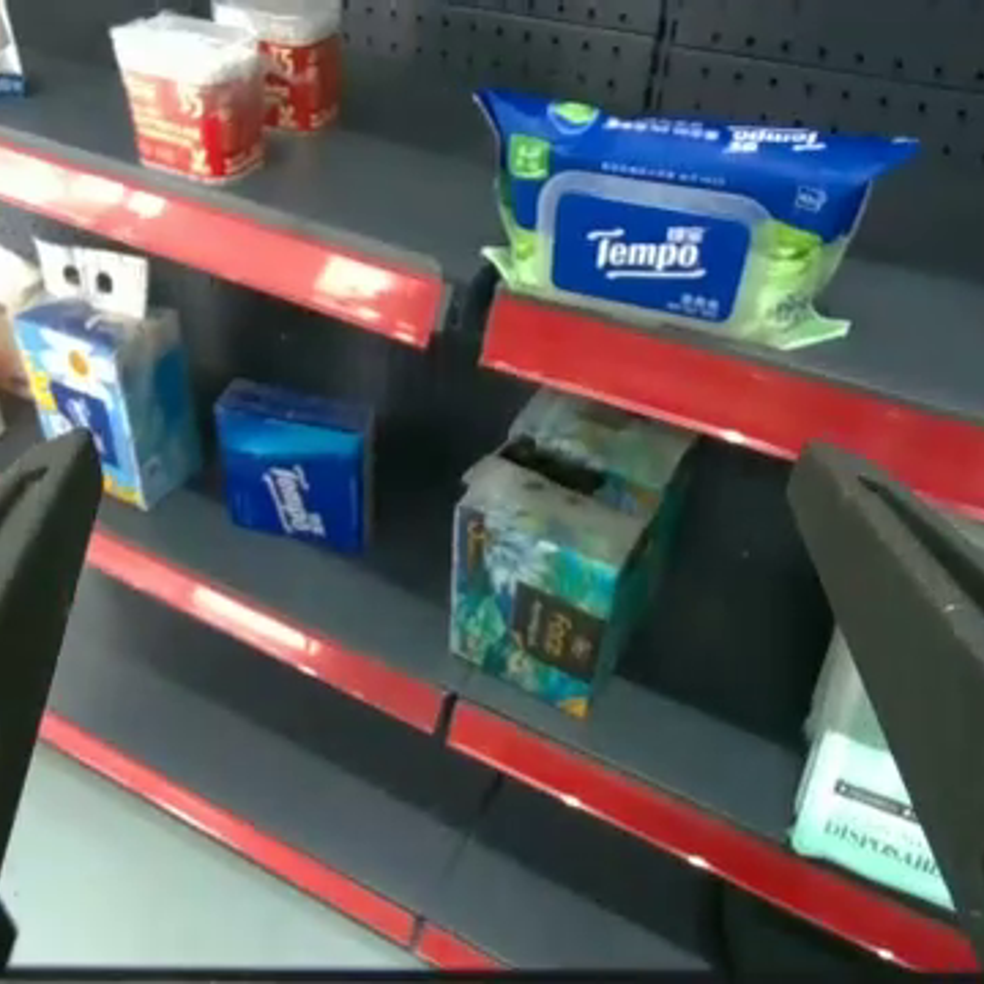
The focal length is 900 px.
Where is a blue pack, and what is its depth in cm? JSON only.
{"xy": [679, 220], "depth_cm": 42.7}
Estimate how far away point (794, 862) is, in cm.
65.2
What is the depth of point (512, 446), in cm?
71.0
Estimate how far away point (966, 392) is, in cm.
42.3
